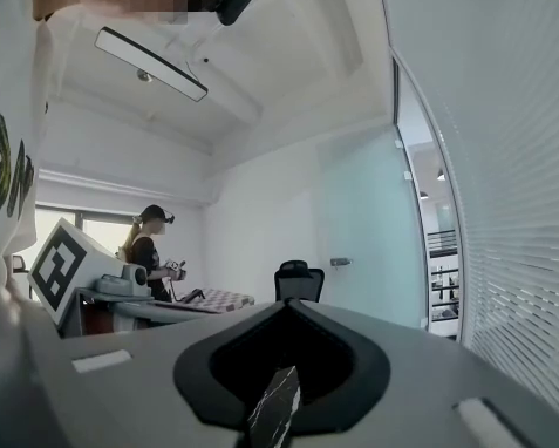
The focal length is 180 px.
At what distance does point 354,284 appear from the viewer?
1.663 m

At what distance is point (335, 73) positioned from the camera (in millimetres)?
1889

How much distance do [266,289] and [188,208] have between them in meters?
1.883

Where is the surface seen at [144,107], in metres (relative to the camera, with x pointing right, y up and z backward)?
(-2.054, 1.703, -2.008)

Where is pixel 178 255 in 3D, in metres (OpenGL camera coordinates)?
(-1.606, -0.503, -2.638)

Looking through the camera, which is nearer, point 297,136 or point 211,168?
point 297,136

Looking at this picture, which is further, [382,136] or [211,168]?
[211,168]

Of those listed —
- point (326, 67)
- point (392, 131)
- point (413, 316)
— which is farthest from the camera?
point (326, 67)

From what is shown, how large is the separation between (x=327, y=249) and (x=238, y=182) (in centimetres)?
164.7

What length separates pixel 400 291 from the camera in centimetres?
144.6

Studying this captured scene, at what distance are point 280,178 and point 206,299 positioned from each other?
1607mm

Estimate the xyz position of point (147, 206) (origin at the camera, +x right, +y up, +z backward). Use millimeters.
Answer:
(-2084, 244, -2452)

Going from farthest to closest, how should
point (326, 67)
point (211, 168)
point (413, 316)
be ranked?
point (211, 168)
point (326, 67)
point (413, 316)

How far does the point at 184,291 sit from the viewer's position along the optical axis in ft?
8.530

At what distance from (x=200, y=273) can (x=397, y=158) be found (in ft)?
10.736

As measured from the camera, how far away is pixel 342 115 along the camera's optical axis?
1.840 meters

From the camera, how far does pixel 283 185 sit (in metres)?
2.182

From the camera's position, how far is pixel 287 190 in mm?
2142

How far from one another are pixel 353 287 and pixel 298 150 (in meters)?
1.722

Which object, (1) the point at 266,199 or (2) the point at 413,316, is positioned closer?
(2) the point at 413,316

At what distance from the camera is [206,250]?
2897 millimetres

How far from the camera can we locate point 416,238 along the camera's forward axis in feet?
4.609

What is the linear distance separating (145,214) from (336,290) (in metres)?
1.863
